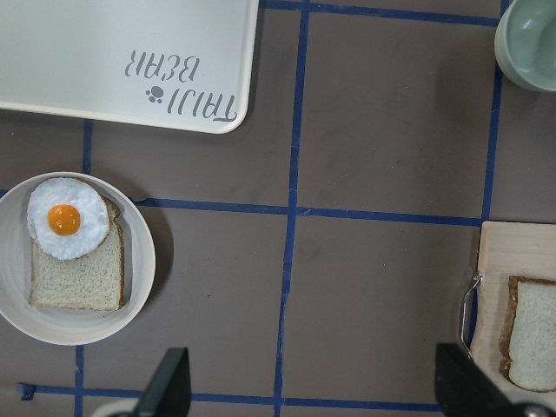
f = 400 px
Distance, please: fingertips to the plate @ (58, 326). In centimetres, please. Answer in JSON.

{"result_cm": 42.9}

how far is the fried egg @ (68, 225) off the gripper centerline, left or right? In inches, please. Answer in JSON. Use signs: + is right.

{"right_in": -9.8}

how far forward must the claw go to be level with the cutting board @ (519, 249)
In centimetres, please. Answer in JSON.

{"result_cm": 32.7}

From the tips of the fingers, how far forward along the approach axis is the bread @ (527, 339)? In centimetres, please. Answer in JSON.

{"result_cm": 31.2}

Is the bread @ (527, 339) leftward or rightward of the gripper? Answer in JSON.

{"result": "right"}

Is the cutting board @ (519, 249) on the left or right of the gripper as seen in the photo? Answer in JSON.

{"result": "right"}

